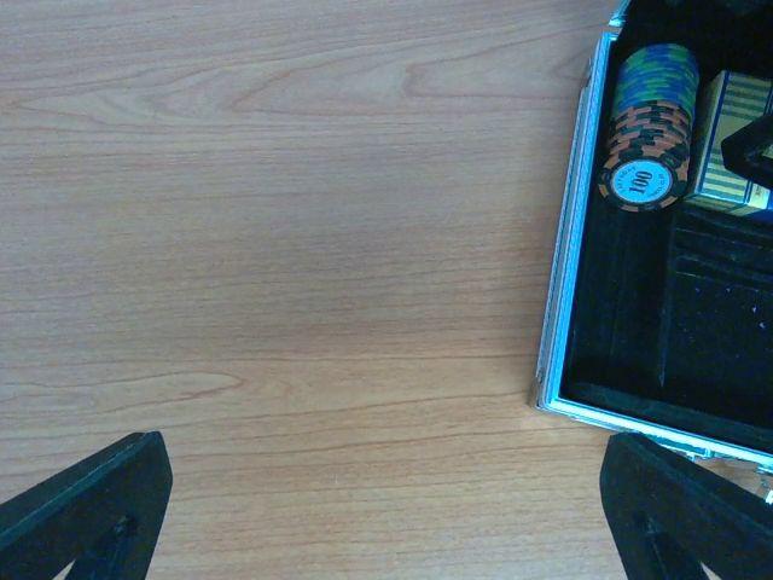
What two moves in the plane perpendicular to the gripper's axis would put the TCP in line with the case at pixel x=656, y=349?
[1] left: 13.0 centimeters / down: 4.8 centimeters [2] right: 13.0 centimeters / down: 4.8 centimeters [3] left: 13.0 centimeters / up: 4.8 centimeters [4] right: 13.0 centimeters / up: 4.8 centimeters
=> [2] right: 13.0 centimeters / down: 4.8 centimeters
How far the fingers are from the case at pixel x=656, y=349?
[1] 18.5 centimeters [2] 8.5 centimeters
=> [1] 18.5 centimeters
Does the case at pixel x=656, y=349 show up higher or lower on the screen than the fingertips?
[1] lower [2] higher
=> [2] higher
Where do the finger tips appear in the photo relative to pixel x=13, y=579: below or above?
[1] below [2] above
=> [2] above
